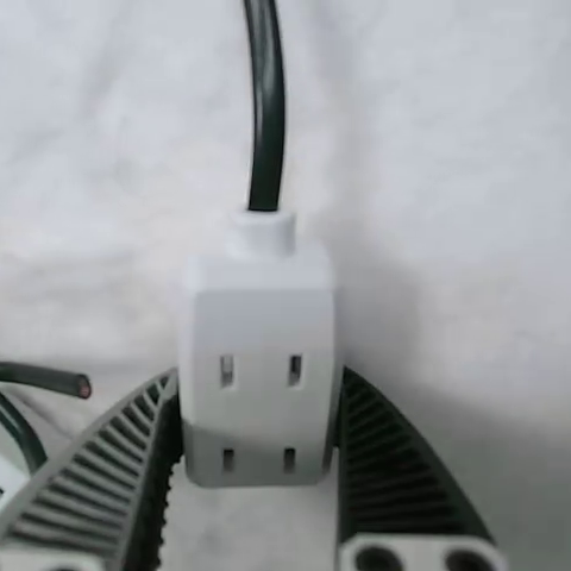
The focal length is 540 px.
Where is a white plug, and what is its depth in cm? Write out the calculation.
Position in the image: (259, 368)
Opposite edges: (256, 213), (261, 484)
Size in pixels = sqrt((261 - 256)^2 + (484 - 213)^2) = 271 px
Real size: about 5.6 cm
Distance from the camera = focal length * real size / size in pixels = 540 * 5.6 / 271 = 11.2 cm
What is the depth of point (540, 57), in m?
0.106
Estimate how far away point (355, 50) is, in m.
0.112
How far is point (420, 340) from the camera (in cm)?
12.9
